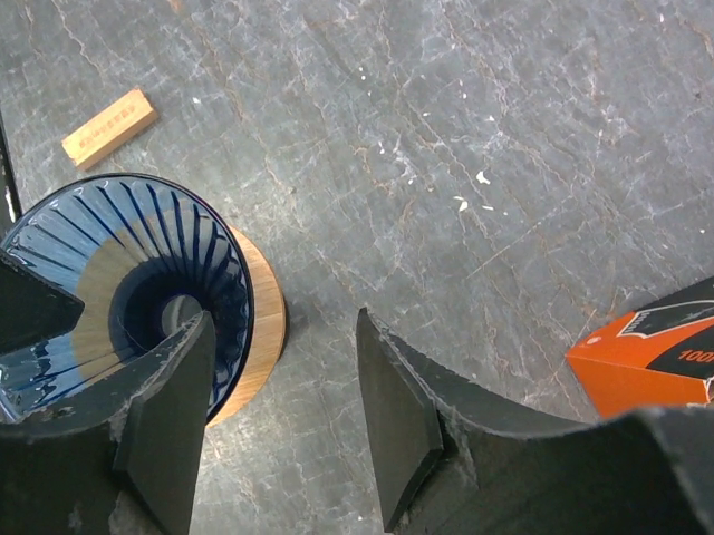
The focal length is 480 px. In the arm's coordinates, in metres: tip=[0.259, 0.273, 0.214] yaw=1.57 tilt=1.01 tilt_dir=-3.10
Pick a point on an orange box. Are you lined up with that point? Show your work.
Orange box: pixel (677, 356)
Where the gripper would land, going straight down: (308, 324)
Offset right in the picture ≈ 0.185 m
Offset up in the picture ≈ -0.017 m
Picture right, in the arm's axes = (cos(yaw), sin(yaw)) = (cos(1.57), sin(1.57)) = (0.001, 1.000)
Picture up, in the arm's axes = (-sin(yaw), cos(yaw)) = (-1.000, 0.001)
Move = offset right × picture right + offset up × picture up = 0.185 × (0.001, 1.000) + (-0.017) × (-1.000, 0.001) = (0.017, 0.185) m
Goal = tip + move = (0.259, 0.273) + (0.017, 0.185) = (0.276, 0.458) m
Length of the move = √(0.017² + 0.185²) = 0.186 m
Lined up (within 0.02 m)? 0.186 ≥ 0.02, so no
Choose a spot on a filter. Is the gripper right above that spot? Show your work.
Filter: pixel (123, 236)
Where the gripper would land, going straight down: (308, 324)
Offset right in the picture ≈ -0.065 m
Offset up in the picture ≈ 0.033 m
Picture right, in the arm's axes = (cos(yaw), sin(yaw)) = (cos(1.57), sin(1.57)) = (0.001, 1.000)
Picture up, in the arm's axes = (-sin(yaw), cos(yaw)) = (-1.000, 0.001)
Move = offset right × picture right + offset up × picture up = -0.065 × (0.001, 1.000) + 0.033 × (-1.000, 0.001) = (-0.033, -0.065) m
Goal = tip + move = (0.259, 0.273) + (-0.033, -0.065) = (0.226, 0.208) m
Length of the move = √((-0.033)² + (-0.065)²) = 0.073 m
Lined up (within 0.02 m)? 0.073 ≥ 0.02, so no
